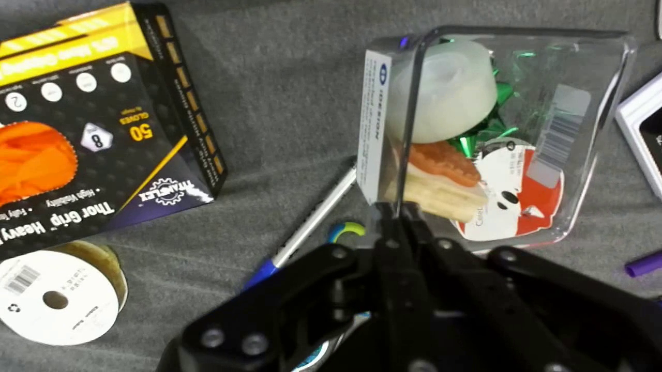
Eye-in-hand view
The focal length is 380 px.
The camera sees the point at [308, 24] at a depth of 28.4 cm.
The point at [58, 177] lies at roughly 24.8 cm from the camera.
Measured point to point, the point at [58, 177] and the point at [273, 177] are 15.1 cm apart.
